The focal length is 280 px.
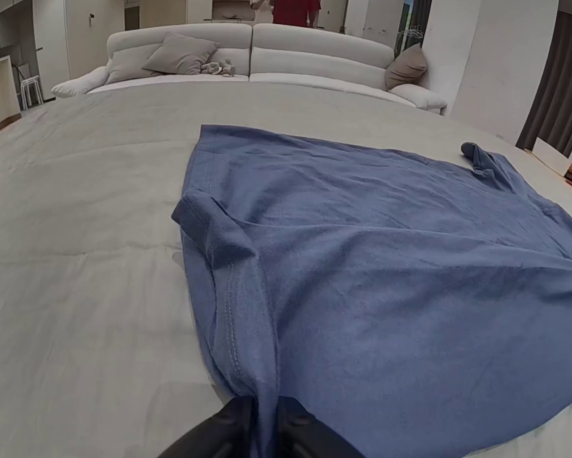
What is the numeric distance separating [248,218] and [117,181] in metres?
0.152

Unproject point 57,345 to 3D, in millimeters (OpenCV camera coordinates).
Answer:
(-130, 60, 113)

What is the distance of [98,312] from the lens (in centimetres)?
13.5

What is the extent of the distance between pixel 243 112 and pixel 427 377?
1.520 ft

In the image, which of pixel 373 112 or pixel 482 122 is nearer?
pixel 373 112

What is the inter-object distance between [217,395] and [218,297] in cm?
5.7

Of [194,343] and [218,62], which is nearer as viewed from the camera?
[194,343]

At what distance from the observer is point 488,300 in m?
0.193

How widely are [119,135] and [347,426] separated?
1.448 feet

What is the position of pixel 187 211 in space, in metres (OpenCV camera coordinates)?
(-0.070, -0.014, 0.195)

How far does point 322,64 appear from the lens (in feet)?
6.494

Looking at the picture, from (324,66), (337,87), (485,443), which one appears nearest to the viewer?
(485,443)

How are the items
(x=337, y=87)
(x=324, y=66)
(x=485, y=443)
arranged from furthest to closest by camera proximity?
1. (x=324, y=66)
2. (x=337, y=87)
3. (x=485, y=443)

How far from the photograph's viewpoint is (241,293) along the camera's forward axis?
0.150 m

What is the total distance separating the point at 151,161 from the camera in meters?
0.285

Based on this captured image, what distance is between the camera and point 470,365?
0.150 m

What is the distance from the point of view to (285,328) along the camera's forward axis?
153 millimetres

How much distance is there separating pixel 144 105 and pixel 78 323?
512 mm

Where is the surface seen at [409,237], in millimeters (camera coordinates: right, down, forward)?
(107, 4, 228)

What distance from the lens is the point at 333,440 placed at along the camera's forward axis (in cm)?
7.4

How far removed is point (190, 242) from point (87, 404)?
124mm

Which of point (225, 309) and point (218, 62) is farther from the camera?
point (218, 62)

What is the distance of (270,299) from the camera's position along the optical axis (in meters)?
0.159
